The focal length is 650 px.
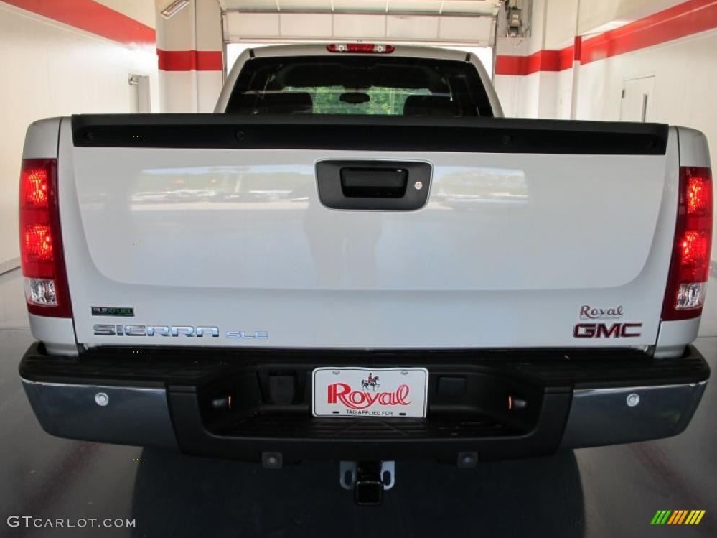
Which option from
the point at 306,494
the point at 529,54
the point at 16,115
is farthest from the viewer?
the point at 529,54

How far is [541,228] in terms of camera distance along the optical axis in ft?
5.49

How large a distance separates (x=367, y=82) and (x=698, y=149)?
2043 mm

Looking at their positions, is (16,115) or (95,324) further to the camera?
(16,115)

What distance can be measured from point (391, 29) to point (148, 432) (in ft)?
48.0

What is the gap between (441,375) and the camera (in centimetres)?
174

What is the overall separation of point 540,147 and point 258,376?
954mm

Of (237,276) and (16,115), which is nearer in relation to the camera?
(237,276)

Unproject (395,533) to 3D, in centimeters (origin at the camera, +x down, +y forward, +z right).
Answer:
(90, 220, 12)

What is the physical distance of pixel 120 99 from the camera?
32.2 feet

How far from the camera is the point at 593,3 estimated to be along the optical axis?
1073 centimetres

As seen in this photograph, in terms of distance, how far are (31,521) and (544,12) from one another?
1447 centimetres

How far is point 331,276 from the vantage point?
1680 mm

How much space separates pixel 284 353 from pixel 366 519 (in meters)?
0.87

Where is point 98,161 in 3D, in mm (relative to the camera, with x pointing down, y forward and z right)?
(-269, 1624, -654)

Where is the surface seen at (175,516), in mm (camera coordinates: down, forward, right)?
(875, 2284, -647)

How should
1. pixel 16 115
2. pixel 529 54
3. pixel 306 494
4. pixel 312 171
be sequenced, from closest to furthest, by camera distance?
1. pixel 312 171
2. pixel 306 494
3. pixel 16 115
4. pixel 529 54

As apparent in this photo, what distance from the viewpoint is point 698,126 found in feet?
24.2

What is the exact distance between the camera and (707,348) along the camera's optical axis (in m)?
4.29

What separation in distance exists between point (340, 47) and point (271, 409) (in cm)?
221

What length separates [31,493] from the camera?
8.01ft

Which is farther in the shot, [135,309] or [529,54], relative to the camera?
[529,54]

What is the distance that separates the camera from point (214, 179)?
1627 mm
